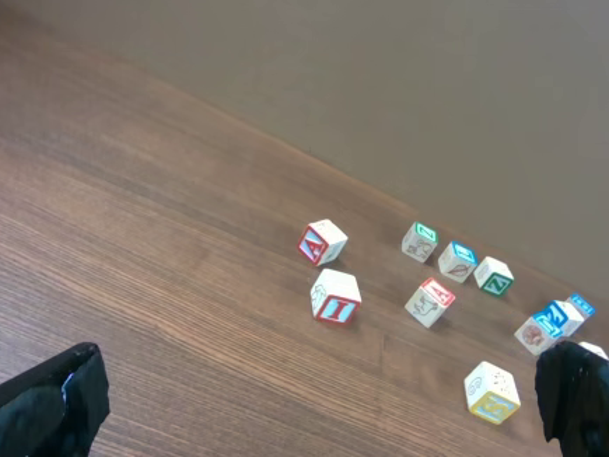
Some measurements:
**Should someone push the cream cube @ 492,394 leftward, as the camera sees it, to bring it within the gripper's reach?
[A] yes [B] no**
A

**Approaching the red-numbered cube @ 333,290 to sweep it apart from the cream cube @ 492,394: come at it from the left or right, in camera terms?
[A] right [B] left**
A

